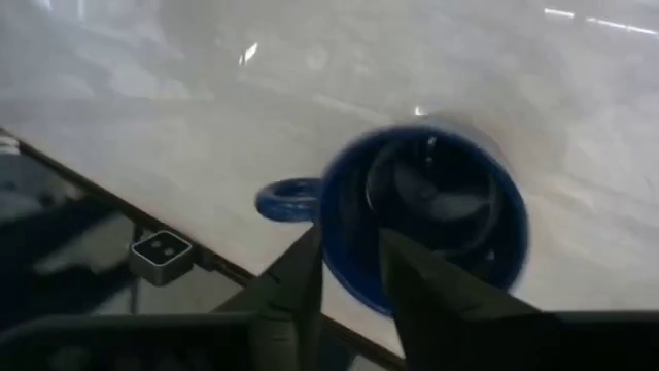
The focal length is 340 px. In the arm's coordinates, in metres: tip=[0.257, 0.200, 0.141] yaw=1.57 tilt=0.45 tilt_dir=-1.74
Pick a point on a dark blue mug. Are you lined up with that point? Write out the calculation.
Dark blue mug: at (417, 181)
Spot straight below the gripper: (428, 164)
Gap right in the picture: about -0.006 m
Gap up in the picture: about -0.012 m
Picture right, in the arm's axes = (cos(yaw), sin(yaw)) = (cos(1.57), sin(1.57)) = (0.001, 1.000)
Picture up, in the arm's axes = (-sin(yaw), cos(yaw)) = (-1.000, 0.001)
Move = gap right * picture right + gap up * picture up = -0.006 * (0.001, 1.000) + (-0.012) * (-1.000, 0.001) = (0.012, -0.006) m
New position = tip + move = (0.257, 0.200) + (0.012, -0.006) = (0.269, 0.194) m
Length of the move = sqrt(0.012^2 + (-0.006)^2) = 0.013 m
Lined up (within 0.02 m)? 0.013 < 0.02, so yes
